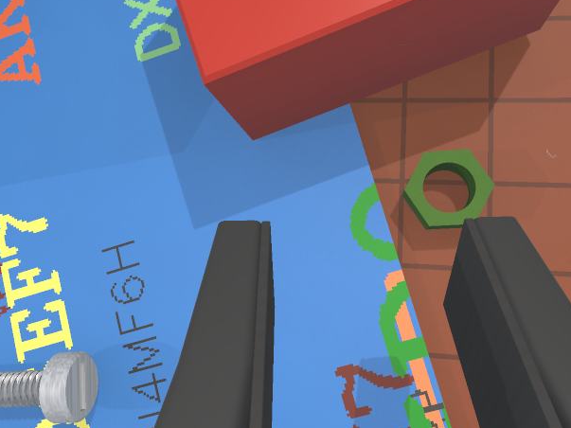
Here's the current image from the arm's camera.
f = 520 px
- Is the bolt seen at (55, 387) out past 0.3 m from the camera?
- no
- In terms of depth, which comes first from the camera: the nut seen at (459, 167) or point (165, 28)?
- The nut seen at (459, 167) is closer.
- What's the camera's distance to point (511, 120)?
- Close to 0.119 m.
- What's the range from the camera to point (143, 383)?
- Around 0.123 m.
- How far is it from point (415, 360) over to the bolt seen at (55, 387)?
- It's about 0.077 m.
